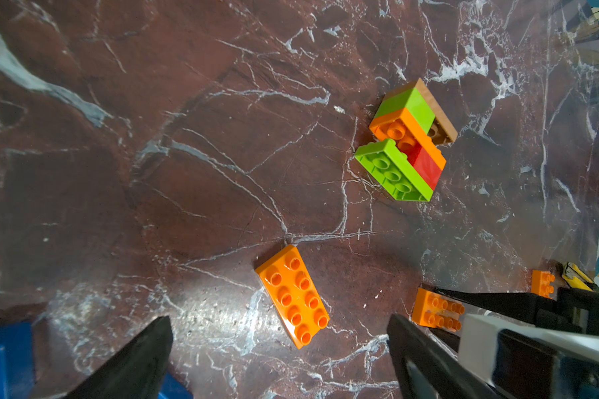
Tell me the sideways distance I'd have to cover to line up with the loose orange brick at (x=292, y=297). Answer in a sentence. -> Measured left/right from the fingertips, the loose orange brick at (x=292, y=297) sits 0.009 m to the right.
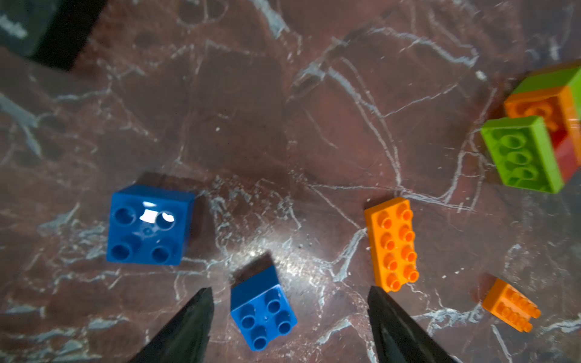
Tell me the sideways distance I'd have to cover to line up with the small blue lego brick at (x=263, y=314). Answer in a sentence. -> Measured left/right from the fingertips, the small blue lego brick at (x=263, y=314) sits 0.016 m to the left.
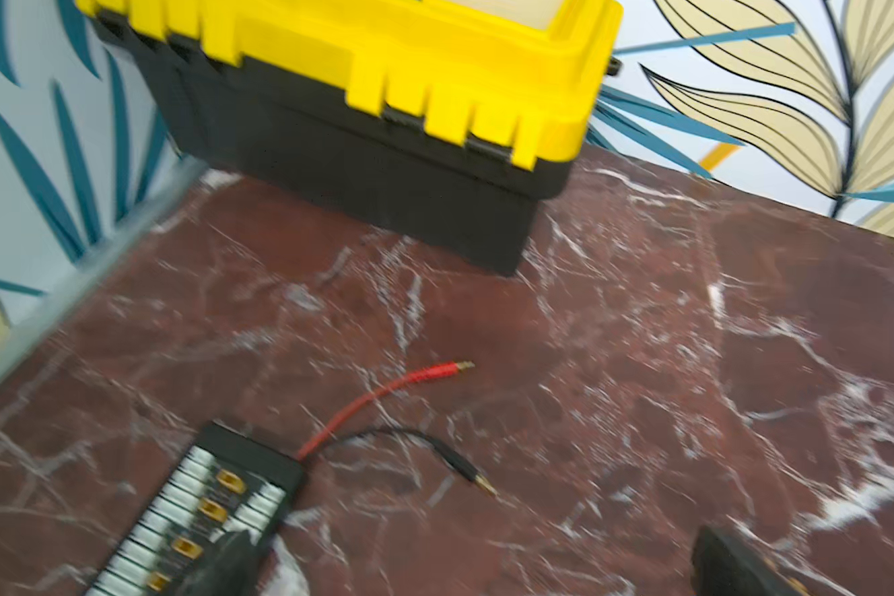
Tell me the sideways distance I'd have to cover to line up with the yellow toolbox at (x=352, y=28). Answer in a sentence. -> Measured left/right from the fingertips, the yellow toolbox at (x=352, y=28) sits 0.068 m to the left.
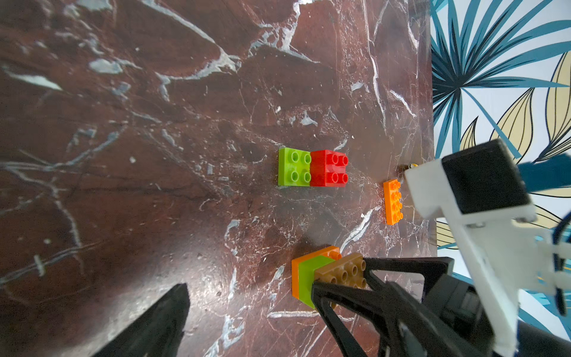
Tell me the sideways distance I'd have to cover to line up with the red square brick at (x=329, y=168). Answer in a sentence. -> Measured left/right from the fingertips, the red square brick at (x=329, y=168) sits 0.042 m to the right.
